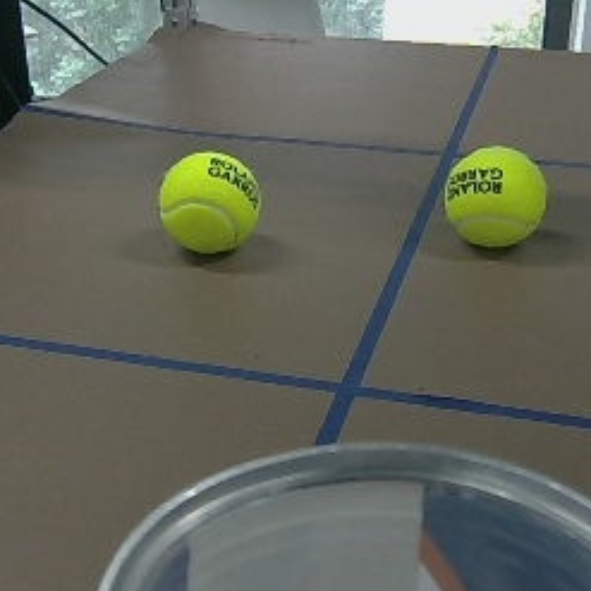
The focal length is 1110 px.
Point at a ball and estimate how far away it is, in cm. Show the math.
Position in the image: (211, 192)
Endpoints: (209, 151), (209, 252)
Size in pixels = 252 - 151 = 101 px
Actual size: about 6.7 cm
Depth = focal length * actual size / size in pixels = 1110 * 6.7 / 101 = 73.6 cm
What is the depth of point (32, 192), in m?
0.863
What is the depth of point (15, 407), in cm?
58.1
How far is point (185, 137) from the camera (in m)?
0.984
